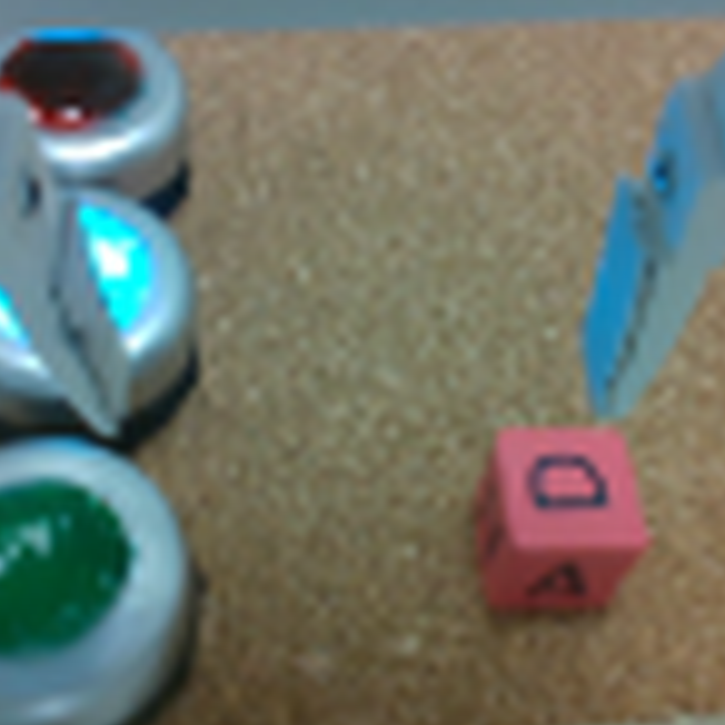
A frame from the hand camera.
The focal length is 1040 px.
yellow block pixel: Not in this picture.
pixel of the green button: (54, 561)
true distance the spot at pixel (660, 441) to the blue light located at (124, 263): 7 in.
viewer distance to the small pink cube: 10 in.
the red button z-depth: 12 in.
